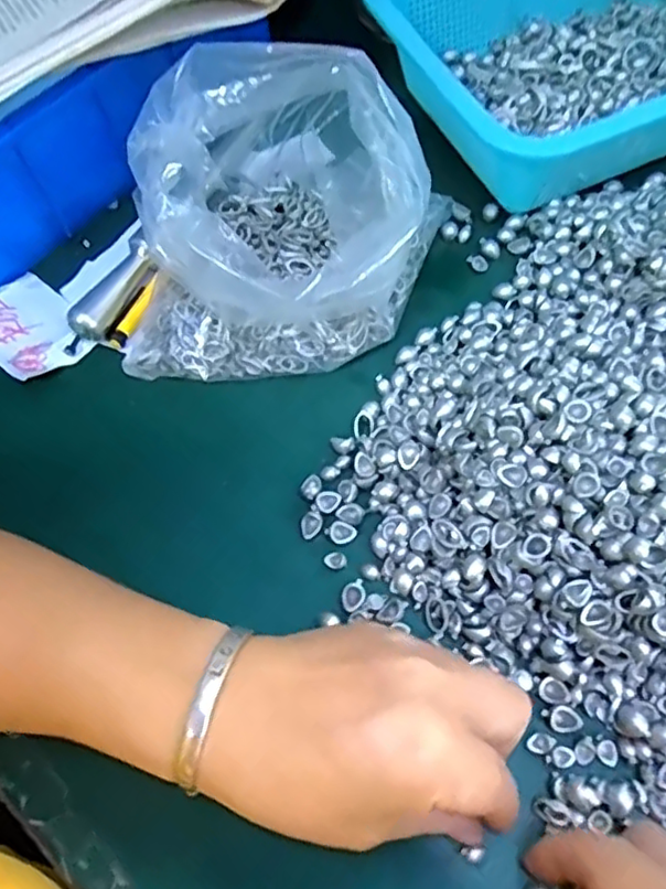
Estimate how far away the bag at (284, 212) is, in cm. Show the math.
Opposite edges: (284, 42), (284, 375)
True size ≈ 17.2 cm
Size in pixels = 375 - 42 = 333 px
Focal length ≈ 690 px
Distance from the camera = focal length · true size / size in pixels = 690 · 17.2 / 333 = 35.6 cm
